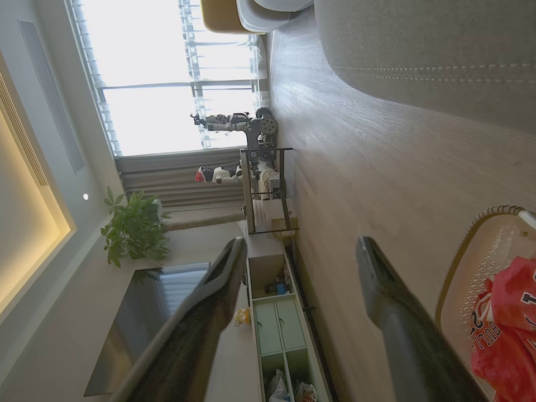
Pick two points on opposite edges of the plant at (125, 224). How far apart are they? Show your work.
Physical span ~ 74.6 cm
Opposite edges: (101, 229), (159, 219)
Apparent span = sqrt((159 - 101)**2 + (229 - 219)**2) = 59 px
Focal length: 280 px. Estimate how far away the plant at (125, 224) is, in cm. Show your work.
Depth = focal length * physical span / apparent span = 280 * 74.6 / 59 = 354.0 cm
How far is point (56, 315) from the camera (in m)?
2.765
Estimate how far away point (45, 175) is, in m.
3.012
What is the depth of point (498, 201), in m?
0.527
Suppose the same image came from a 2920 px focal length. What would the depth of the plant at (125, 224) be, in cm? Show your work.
Depth = focal length * physical span / apparent span = 2920 * 74.6 / 59 = 3692.1 cm
